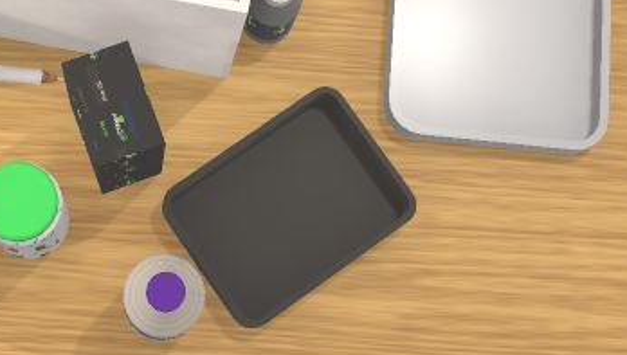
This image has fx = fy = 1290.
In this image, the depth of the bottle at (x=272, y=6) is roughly 1.101 meters.
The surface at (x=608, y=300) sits 1.199 meters from the camera.
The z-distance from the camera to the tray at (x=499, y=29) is 1.220 meters.
